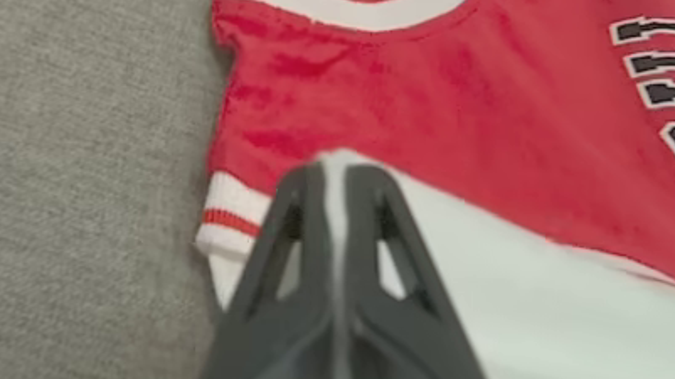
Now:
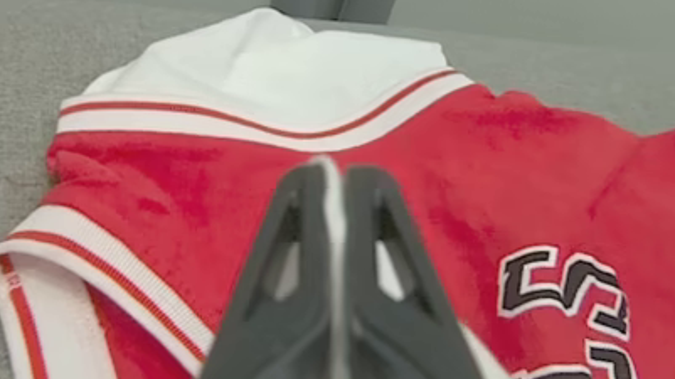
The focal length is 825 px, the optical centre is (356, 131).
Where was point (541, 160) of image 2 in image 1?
out of view
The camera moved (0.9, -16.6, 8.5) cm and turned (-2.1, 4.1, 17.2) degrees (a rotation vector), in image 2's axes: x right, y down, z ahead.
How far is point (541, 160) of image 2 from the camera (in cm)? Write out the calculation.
Match in image 1: out of view, so can't triangulate
Depth by eye: about 30.3 cm
